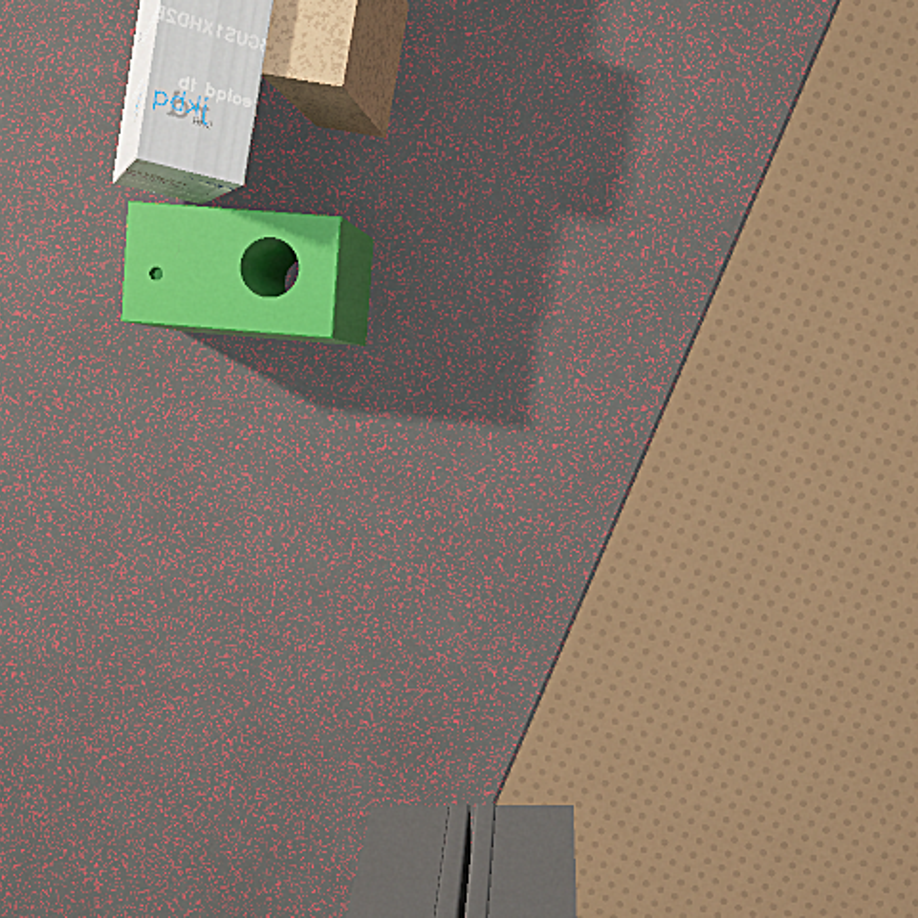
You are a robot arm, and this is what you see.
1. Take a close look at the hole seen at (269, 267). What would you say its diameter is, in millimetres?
24
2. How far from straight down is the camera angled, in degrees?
9
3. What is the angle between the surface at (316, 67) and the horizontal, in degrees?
0
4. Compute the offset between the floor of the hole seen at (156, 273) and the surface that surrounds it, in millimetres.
4
